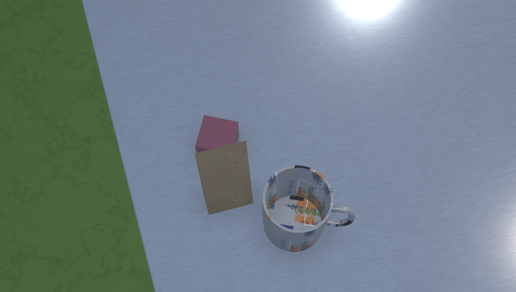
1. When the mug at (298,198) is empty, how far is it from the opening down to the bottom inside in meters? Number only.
0.11
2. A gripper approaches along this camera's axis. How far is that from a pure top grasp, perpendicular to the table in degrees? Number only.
24
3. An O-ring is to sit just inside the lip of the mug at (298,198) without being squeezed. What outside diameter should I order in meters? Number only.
0.09
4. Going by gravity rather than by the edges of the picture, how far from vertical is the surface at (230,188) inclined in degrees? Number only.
12
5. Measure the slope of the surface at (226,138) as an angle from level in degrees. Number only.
0
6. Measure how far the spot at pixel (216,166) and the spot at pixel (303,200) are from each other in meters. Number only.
0.18
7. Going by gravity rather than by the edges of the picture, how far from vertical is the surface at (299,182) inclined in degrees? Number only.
1
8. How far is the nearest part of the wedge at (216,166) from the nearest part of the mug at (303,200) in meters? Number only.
0.02
